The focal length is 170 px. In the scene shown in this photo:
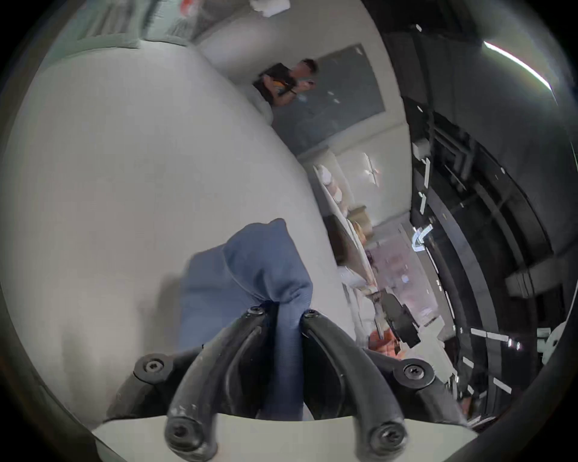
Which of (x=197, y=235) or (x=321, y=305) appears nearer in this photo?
(x=197, y=235)

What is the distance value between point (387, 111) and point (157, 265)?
3.820 meters

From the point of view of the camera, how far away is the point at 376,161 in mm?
3408

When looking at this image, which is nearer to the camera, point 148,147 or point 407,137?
point 148,147

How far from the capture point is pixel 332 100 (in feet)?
7.416

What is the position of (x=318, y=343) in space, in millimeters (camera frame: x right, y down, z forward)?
(13, 51, 66)

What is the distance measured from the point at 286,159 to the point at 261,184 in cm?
63.7

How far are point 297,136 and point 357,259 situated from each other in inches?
93.07

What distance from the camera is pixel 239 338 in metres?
0.065

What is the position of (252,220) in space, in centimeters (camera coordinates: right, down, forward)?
(-9.2, -2.5, 41.9)

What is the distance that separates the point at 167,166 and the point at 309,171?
116.00 inches

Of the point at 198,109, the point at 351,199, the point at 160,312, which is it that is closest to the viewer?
the point at 160,312

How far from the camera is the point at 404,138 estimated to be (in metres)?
2.880

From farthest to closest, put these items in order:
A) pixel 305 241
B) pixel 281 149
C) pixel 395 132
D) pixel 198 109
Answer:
pixel 395 132, pixel 281 149, pixel 305 241, pixel 198 109

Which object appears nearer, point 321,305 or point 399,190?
point 321,305

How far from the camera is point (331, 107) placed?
236.8cm

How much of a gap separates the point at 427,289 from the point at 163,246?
6.938 m

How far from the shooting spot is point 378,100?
221.6 centimetres

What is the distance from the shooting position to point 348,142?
9.786ft

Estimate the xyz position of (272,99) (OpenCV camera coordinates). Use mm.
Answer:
(-168, -1295, 1364)

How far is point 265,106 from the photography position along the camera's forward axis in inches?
49.27

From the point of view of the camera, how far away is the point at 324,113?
2.461m

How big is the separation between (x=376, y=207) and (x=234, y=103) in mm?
5057
